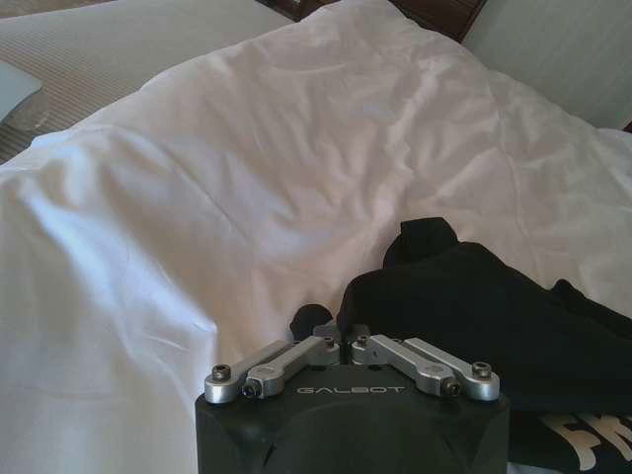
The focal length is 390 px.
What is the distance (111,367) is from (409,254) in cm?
24.9

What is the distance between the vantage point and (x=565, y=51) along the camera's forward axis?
9.254 feet

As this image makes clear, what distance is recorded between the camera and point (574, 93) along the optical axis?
295.2cm

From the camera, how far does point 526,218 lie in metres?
0.538

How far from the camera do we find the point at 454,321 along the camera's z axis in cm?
31.1

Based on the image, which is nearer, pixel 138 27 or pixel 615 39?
pixel 138 27

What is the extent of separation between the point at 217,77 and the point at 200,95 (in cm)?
5.4

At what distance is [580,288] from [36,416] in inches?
21.06

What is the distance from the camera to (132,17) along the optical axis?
885 mm

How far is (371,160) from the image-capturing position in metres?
0.476

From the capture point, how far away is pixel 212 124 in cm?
33.6

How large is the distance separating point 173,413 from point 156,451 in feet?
0.063

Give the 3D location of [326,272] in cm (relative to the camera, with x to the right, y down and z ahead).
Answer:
(0.8, 2.5, 32.4)

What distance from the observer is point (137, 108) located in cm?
30.5

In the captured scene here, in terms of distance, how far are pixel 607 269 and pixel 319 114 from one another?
447mm

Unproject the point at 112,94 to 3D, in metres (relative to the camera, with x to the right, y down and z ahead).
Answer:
(-0.344, -0.249, 0.652)

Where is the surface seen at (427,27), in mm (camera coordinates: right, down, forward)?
(726, -1412, 2542)

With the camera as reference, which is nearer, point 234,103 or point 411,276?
point 411,276

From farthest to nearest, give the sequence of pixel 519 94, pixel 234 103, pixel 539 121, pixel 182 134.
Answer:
pixel 519 94
pixel 539 121
pixel 234 103
pixel 182 134

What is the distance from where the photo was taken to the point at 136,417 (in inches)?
7.32

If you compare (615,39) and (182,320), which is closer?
(182,320)

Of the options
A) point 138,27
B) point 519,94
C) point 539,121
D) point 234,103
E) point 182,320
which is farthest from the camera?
point 519,94

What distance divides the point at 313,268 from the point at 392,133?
32.4 centimetres
